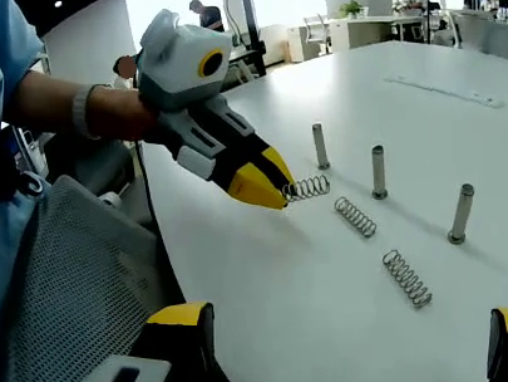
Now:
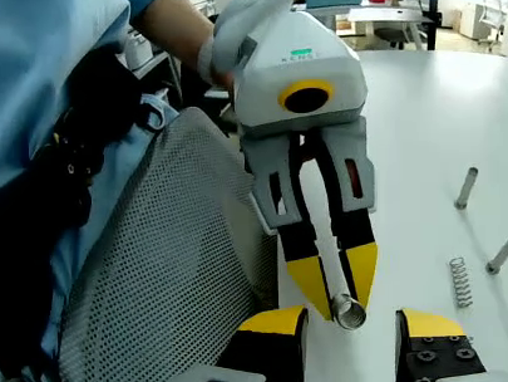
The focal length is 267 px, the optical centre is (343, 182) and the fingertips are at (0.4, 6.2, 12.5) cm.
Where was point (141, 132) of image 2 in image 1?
[24, 197]
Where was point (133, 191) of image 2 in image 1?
[29, 252]
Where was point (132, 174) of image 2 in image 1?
[23, 233]
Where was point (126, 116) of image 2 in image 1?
[9, 181]
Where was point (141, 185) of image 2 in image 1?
[35, 246]
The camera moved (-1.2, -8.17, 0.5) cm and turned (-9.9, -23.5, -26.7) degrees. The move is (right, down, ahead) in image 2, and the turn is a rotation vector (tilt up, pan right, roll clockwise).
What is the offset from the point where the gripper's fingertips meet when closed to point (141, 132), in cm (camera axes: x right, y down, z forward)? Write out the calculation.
In image 1: (24, 197)
Lens distortion: too large to triangulate
Depth ≈ 18.0 cm
Right of the camera ≈ -17.6 cm
Down from the camera ≈ -4.3 cm
From the fingertips = (right, down, depth) - fingertips = (-17.6, -4.3, 18.0) - (0.4, 6.2, 12.5) = (-18.0, -10.5, 5.5) cm
Would closing now pinch that exact spot? no
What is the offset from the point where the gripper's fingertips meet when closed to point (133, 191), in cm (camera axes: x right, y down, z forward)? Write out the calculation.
In image 1: (29, 252)
Lens distortion: too large to triangulate
Depth ≈ 17.5 cm
Right of the camera ≈ -17.8 cm
Down from the camera ≈ 0.8 cm
From the fingertips = (right, down, depth) - fingertips = (-17.8, 0.8, 17.5) - (0.4, 6.2, 12.5) = (-18.2, -5.4, 5.0) cm
Would closing now pinch that exact spot? no
